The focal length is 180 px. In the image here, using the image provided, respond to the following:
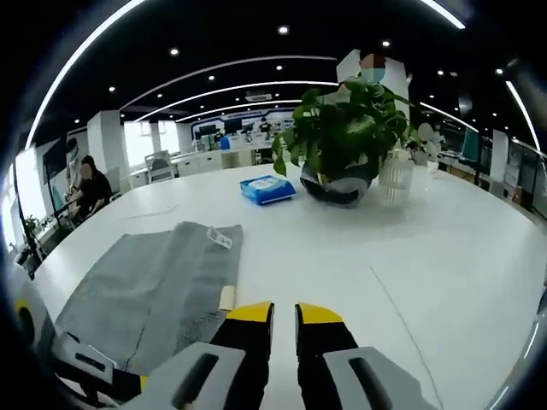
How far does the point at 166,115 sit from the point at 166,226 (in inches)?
254.51

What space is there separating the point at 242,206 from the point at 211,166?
2373 millimetres

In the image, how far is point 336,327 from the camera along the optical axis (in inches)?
3.00

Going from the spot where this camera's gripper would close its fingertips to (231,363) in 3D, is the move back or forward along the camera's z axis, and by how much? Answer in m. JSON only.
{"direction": "back", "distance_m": 0.079}

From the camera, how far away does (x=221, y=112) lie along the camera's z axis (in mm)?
5101

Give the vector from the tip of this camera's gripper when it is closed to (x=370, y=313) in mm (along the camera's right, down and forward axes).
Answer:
(82, 44, 26)

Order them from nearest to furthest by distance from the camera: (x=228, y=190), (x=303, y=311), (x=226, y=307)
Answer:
1. (x=303, y=311)
2. (x=226, y=307)
3. (x=228, y=190)

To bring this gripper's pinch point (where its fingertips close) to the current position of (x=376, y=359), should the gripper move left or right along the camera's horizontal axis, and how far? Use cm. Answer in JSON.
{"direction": "right", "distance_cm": 2.5}

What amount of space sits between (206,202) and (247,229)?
241 mm

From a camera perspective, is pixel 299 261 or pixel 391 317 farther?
pixel 299 261

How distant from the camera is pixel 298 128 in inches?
16.08

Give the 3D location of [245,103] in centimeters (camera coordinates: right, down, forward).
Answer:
(-116.2, -374.6, 496.4)

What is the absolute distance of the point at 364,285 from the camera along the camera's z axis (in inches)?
7.48

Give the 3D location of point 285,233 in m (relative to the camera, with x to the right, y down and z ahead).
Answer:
(0.008, 0.027, 0.319)

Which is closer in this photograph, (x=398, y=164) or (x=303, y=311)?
(x=303, y=311)

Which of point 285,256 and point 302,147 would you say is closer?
point 285,256

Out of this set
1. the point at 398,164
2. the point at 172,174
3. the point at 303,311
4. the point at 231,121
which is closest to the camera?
the point at 303,311

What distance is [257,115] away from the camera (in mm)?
5110

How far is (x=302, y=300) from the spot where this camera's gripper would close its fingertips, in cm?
7.0

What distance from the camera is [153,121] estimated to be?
13.563 ft

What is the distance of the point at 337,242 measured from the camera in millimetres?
281

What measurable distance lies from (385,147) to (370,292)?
287 mm

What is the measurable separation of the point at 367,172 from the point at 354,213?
94 millimetres

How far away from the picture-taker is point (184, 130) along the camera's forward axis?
17.124 ft

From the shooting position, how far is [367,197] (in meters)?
0.435

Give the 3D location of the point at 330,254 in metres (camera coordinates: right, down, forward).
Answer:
(0.072, 0.054, 0.255)

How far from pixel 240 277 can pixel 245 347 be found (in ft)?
0.566
